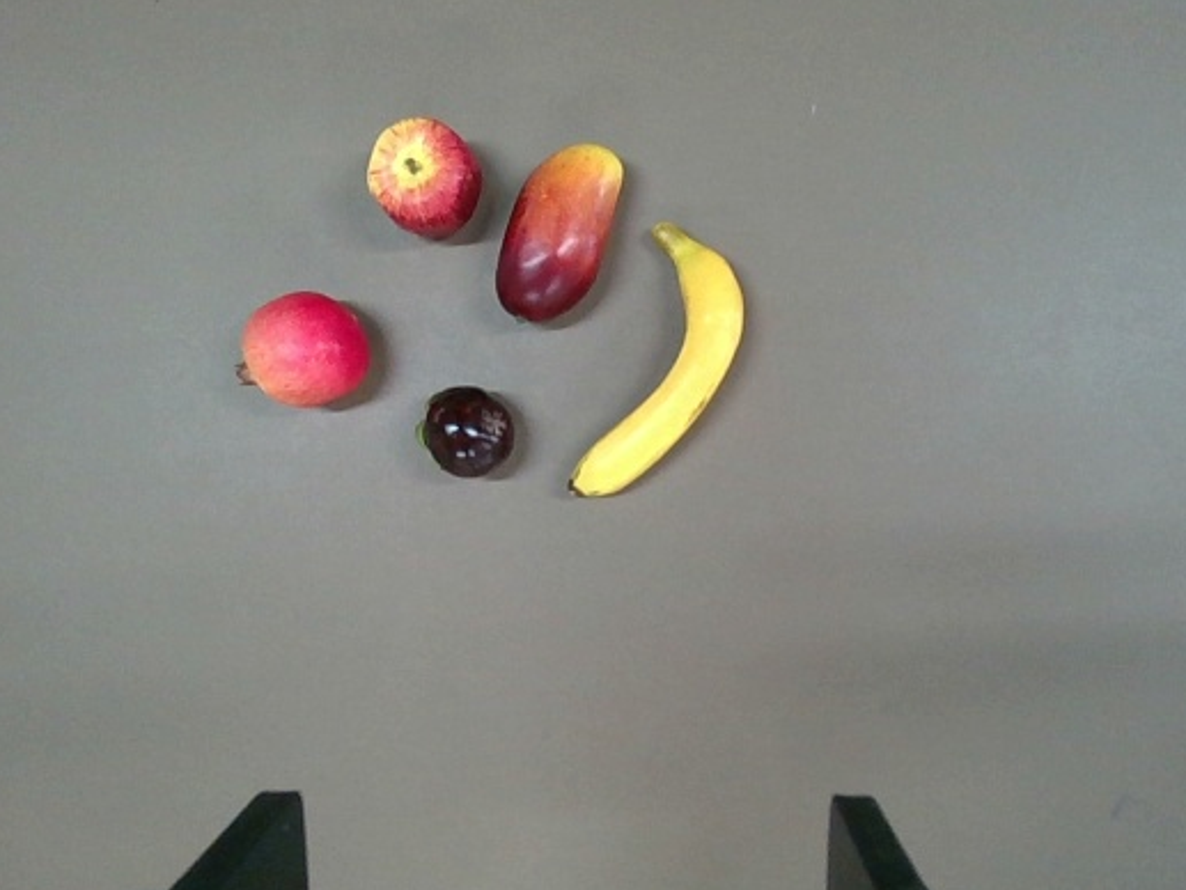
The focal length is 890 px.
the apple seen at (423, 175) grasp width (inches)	2.8
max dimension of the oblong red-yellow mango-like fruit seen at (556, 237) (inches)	4.5
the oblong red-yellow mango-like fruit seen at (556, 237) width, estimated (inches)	2.5
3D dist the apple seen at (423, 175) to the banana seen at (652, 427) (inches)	8.4
